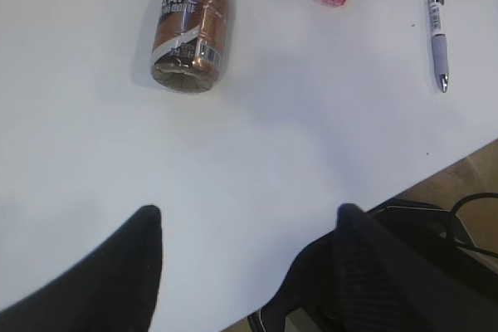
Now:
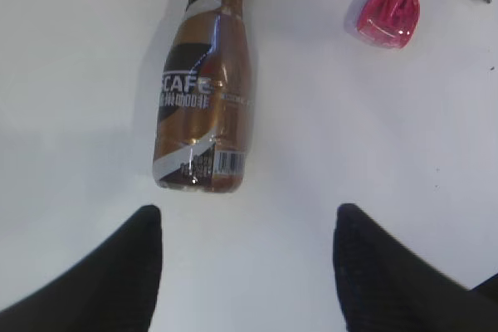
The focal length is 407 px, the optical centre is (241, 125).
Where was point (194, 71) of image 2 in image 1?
out of view
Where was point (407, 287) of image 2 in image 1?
on the gripper
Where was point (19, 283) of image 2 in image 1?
[31, 163]
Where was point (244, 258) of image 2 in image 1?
[217, 155]
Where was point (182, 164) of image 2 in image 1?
[172, 48]
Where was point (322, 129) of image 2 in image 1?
[283, 60]
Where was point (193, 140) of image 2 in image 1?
[181, 33]
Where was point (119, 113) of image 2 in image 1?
[127, 40]
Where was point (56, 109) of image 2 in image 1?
[79, 34]
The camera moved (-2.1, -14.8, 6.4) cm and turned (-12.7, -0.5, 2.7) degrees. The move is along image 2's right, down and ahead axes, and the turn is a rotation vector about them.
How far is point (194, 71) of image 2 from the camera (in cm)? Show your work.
In image 1: out of view, so can't triangulate
Depth by eye ~ 23.8 cm
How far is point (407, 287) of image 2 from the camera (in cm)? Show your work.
In image 1: it moves with the camera, so can't triangulate
Depth by eye ~ 7.7 cm
